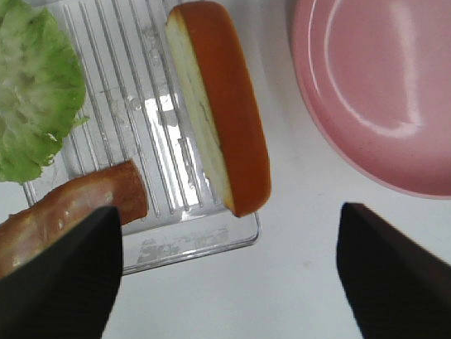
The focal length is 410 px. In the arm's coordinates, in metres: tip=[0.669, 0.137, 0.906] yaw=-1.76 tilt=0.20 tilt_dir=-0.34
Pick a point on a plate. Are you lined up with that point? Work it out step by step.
Plate: at (404, 70)
Going straight down, the gripper lands at: (223, 186)
Error right in the image: about 0.131 m
Error up in the image: about 0.044 m
Image right, in the arm's axes = (cos(yaw), sin(yaw)) = (cos(-1.76), sin(-1.76)) = (-0.188, -0.982)
Image up, in the arm's axes = (-sin(yaw), cos(yaw)) = (0.982, -0.188)
Move = error right * image right + error up * image up = 0.131 * (-0.188, -0.982) + 0.044 * (0.982, -0.188) = (0.019, -0.137) m
New position = tip + move = (0.669, 0.137) + (0.019, -0.137) = (0.688, 0.000) m
Distance to move = sqrt(0.019^2 + (-0.137)^2) = 0.138 m
Lined up (within 0.02 m)? 0.138 >= 0.02, so no
